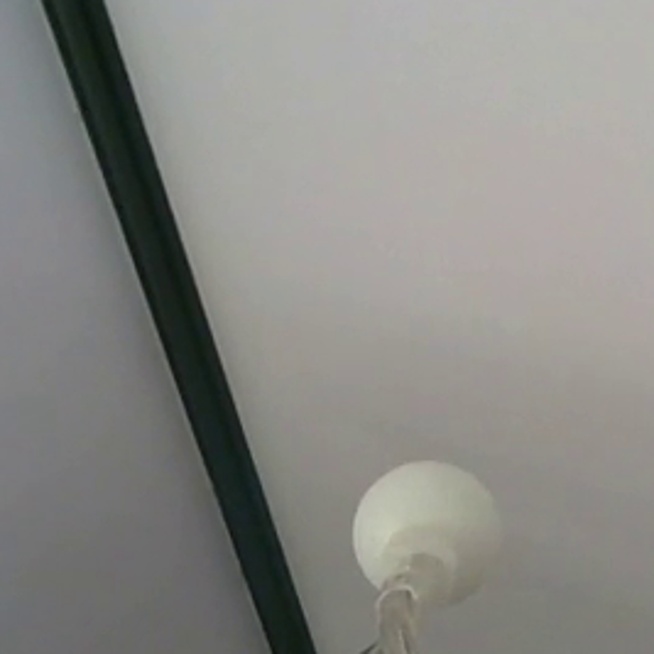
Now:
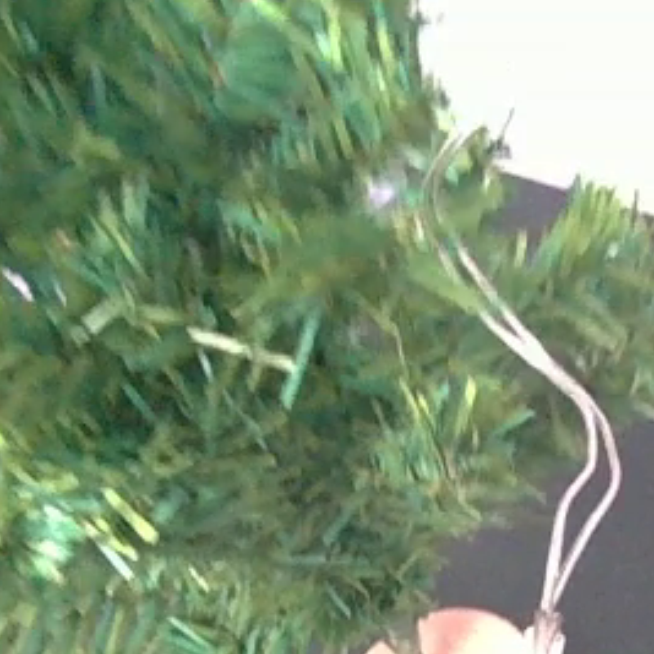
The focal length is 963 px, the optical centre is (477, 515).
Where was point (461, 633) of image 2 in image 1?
out of view
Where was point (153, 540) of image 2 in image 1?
out of view
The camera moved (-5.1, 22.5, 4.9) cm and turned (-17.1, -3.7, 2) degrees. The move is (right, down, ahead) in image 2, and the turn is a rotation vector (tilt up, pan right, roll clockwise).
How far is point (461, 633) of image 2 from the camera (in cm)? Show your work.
Same point in image 1: out of view, so can't triangulate
Depth by eye: about 39.7 cm
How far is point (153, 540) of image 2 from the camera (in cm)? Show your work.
Same point in image 1: out of view, so can't triangulate
Depth by eye: about 18.5 cm
